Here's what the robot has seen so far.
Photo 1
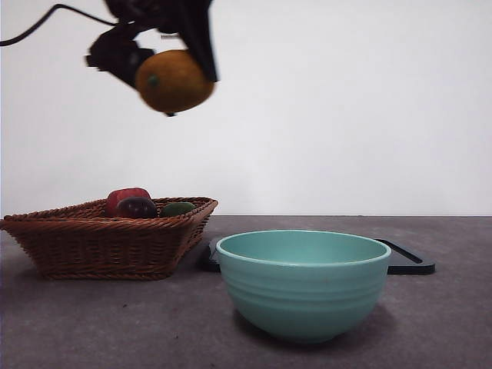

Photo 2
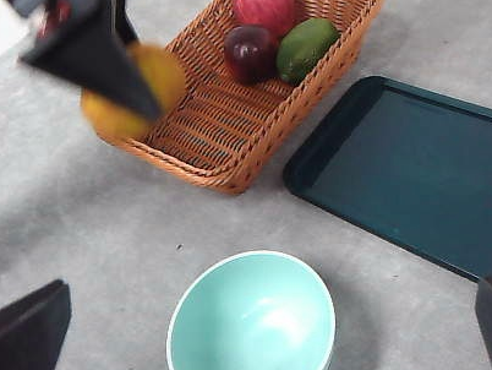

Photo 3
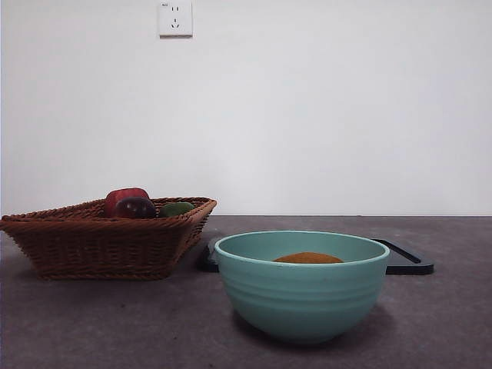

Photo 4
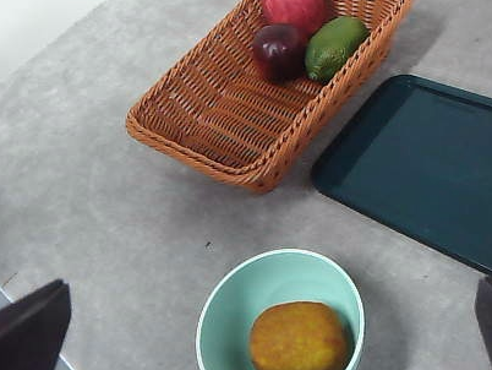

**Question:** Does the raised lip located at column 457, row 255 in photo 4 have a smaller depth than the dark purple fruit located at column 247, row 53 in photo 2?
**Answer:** Yes

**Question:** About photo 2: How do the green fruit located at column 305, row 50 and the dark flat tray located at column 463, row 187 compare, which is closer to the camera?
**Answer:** dark flat tray

